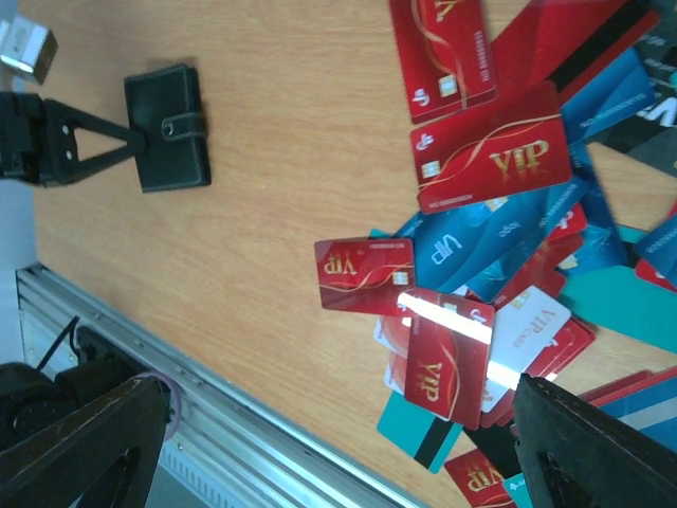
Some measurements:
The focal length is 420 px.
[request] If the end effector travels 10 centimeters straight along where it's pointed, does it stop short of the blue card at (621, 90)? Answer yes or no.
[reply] Yes.
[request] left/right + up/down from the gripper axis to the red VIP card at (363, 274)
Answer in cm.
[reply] 2 centimeters to the right, 7 centimeters down.
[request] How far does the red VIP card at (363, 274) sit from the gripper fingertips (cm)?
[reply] 21 centimeters.
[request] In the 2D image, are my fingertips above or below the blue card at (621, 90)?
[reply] Below.
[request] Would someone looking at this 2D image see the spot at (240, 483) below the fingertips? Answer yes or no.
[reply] Yes.
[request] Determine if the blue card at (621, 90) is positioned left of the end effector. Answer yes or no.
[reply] No.
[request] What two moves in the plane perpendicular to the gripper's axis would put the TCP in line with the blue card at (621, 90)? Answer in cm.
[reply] 13 centimeters to the right, 6 centimeters up.
